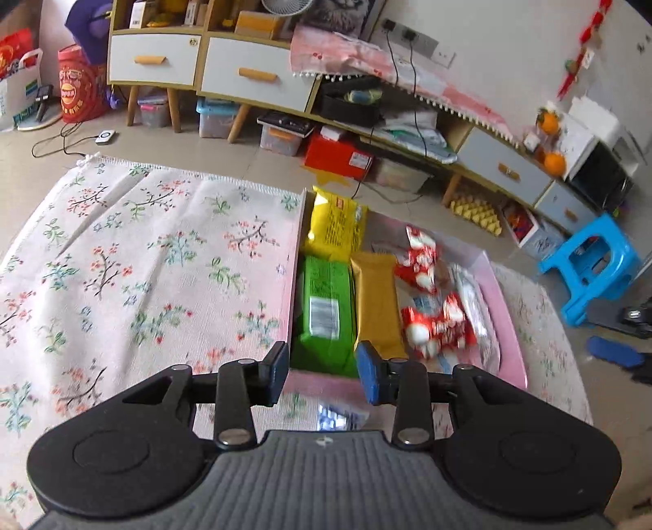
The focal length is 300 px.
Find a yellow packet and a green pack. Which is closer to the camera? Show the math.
Yellow packet: pixel (338, 219), depth ≈ 27.7 cm
Green pack: pixel (324, 328), depth ≈ 20.8 cm
Compare the depths: 20.8 < 27.7
Closer to the camera: green pack
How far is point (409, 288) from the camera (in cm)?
29.4
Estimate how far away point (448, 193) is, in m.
1.111
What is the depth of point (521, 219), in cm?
121.5
